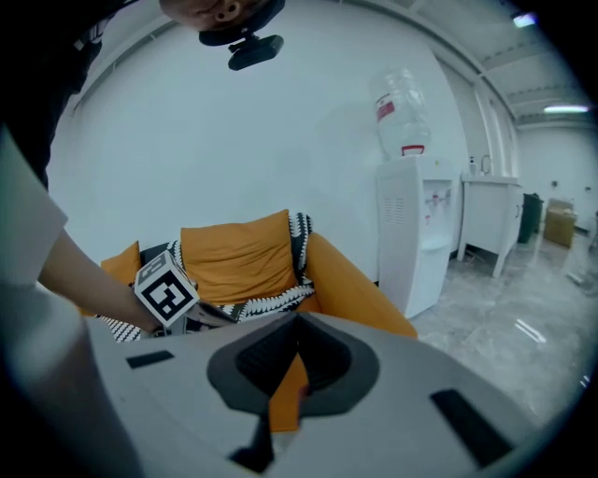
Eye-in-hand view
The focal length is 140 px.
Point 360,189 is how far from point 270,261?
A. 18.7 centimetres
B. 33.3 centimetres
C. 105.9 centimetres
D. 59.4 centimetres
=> D
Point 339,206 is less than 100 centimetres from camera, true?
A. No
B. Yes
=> B
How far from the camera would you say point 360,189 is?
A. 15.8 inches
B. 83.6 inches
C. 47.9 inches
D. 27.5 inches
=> D
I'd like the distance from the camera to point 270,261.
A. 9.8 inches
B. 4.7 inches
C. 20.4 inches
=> C
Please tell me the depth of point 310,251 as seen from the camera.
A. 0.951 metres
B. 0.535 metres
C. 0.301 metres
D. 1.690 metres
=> B
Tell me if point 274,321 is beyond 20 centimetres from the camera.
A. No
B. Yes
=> A
